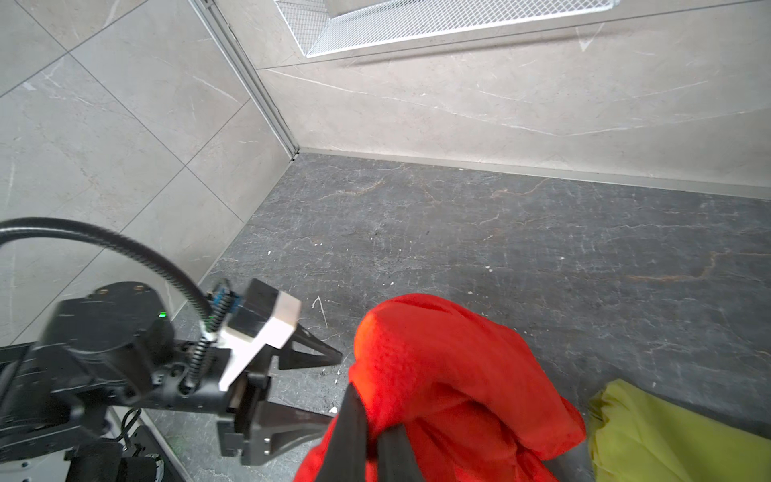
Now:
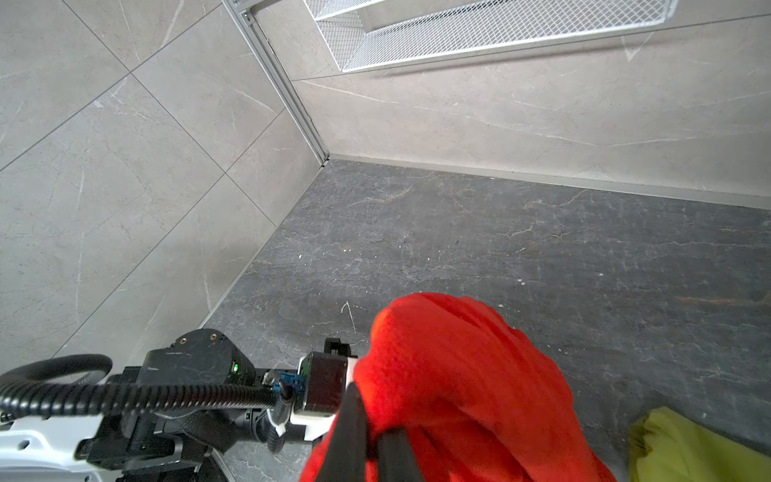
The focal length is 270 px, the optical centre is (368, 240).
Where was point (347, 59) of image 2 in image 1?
[311, 44]
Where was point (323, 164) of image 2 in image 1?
[293, 158]
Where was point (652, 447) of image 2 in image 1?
[609, 418]
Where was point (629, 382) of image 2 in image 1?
[588, 358]
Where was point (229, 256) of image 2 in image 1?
[192, 254]
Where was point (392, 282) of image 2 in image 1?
[364, 275]
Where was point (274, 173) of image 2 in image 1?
[239, 166]
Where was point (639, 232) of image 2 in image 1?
[595, 217]
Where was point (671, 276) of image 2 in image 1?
[623, 257]
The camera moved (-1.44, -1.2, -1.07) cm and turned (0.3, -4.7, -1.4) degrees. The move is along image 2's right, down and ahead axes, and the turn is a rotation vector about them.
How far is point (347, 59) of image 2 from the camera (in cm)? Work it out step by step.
Match in image 1: (311, 44)
Lens distortion: small, but non-square pixels can throw off triangulation
Depth by eye ~ 49.9 cm
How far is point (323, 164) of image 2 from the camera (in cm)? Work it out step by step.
Match in image 1: (293, 158)
Lens distortion: small
Without the rotation = (293, 158) rotated by (-0.3, 4.7, 1.4) degrees = (318, 160)
Parallax in x = 318 - 323 = -5 px, too small to triangulate
Depth by eye ~ 95.4 cm
